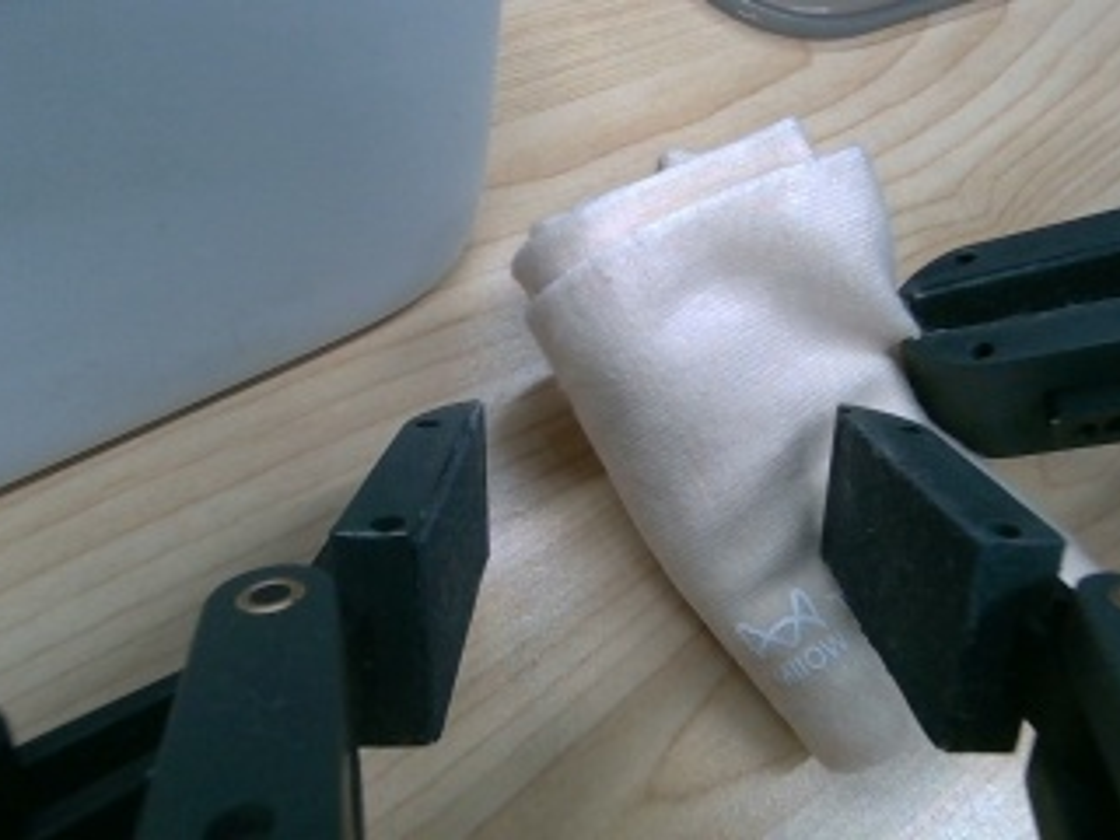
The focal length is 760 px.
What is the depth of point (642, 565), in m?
0.12
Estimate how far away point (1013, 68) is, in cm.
21.6
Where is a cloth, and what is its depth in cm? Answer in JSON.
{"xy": [722, 323], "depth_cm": 10.7}
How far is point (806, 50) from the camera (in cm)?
20.5
